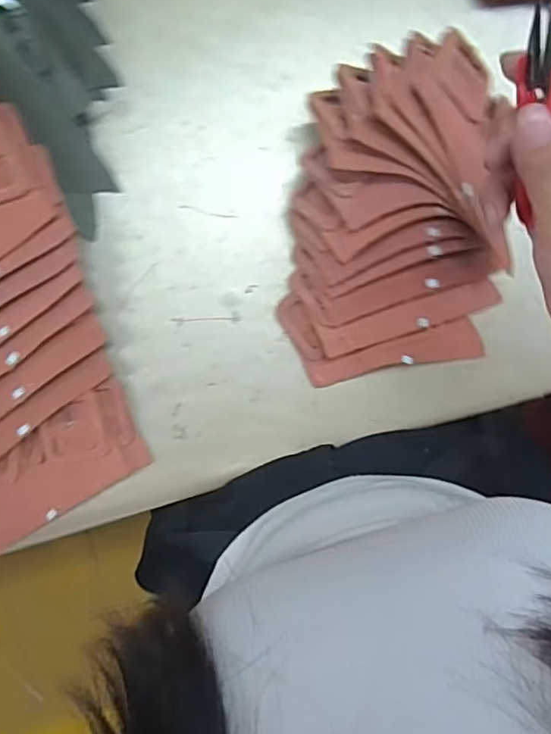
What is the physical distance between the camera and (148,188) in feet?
1.475

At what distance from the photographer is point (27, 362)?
16.88 inches

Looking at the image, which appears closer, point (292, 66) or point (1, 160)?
point (1, 160)

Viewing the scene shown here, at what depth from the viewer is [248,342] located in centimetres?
45.9

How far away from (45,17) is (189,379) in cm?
25.1

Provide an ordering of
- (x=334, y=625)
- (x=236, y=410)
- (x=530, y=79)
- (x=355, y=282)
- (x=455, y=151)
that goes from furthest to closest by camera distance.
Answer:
(x=236, y=410) → (x=355, y=282) → (x=455, y=151) → (x=530, y=79) → (x=334, y=625)

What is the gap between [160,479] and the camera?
0.467m

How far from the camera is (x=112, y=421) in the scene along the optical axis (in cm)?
44.8

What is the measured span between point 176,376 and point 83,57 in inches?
8.81

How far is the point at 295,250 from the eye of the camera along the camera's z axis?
445 millimetres

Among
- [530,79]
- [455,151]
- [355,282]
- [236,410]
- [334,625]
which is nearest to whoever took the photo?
[334,625]

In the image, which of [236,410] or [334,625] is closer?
[334,625]

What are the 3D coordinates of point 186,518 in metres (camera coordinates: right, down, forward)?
(-0.072, 0.123, 0.479)

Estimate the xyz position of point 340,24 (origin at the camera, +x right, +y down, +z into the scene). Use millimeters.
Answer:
(47, -243, 440)

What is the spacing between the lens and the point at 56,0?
1.325 feet

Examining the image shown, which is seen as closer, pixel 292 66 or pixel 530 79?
pixel 530 79

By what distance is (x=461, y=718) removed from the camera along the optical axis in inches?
7.70

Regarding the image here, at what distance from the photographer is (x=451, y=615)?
0.226 metres

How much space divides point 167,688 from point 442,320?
12.22 inches

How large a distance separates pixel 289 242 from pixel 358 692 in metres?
0.317

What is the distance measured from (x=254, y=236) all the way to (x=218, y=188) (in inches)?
1.71

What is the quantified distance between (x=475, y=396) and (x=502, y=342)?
4.7cm

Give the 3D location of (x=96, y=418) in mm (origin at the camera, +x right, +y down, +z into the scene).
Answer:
(-132, 40, 446)
